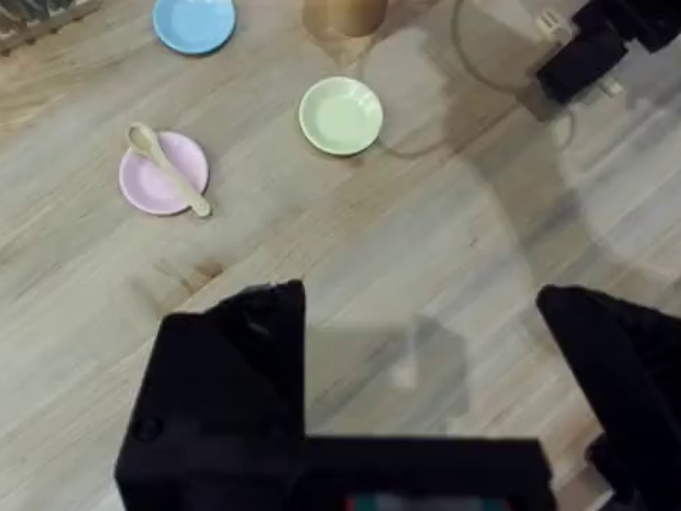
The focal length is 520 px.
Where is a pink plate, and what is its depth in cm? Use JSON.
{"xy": [151, 196], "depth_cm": 46.9}
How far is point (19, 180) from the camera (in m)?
0.47
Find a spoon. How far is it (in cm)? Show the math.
Position in the image: (142, 135)
Edge pixels: (130, 128), (211, 208)
Size in the image = sqrt((211 - 130)^2 + (208 - 128)^2) = 114 px
True size ≈ 10.8 cm
Depth = focal length * true size / size in the image = 520 * 10.8 / 114 = 49.3 cm
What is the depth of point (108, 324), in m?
0.45
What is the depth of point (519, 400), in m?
0.45
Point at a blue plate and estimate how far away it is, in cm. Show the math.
Position in the image: (192, 22)
Edge pixels: (155, 27), (233, 27)
Size in the image = 233 - 155 = 78 px
True size ≈ 7.5 cm
Depth = focal length * true size / size in the image = 520 * 7.5 / 78 = 50.0 cm
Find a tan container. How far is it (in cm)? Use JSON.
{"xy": [353, 22], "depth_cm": 50.1}
